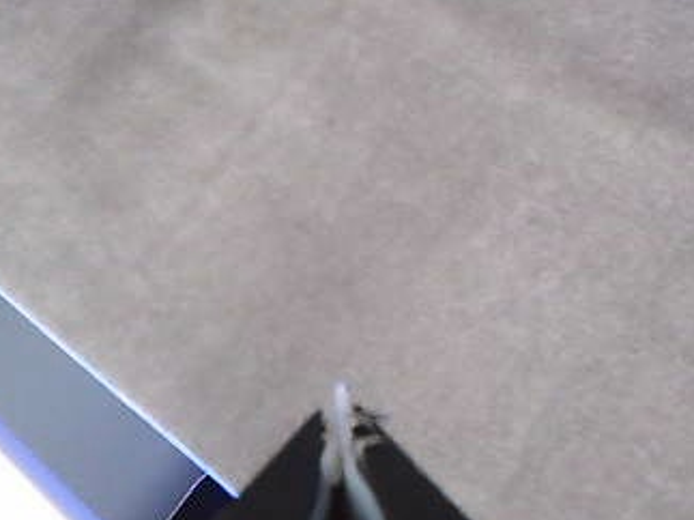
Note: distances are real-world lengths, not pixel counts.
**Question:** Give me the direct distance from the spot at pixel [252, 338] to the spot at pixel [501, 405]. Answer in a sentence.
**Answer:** Measured in 3D, the distance from the spot at pixel [252, 338] to the spot at pixel [501, 405] is 8.7 cm.

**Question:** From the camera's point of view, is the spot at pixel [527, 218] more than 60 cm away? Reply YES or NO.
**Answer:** NO

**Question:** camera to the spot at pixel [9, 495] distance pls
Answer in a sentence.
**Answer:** The distance between the camera and the spot at pixel [9, 495] comes out to 34.0 cm.

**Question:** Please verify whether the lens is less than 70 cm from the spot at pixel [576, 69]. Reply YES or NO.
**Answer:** YES

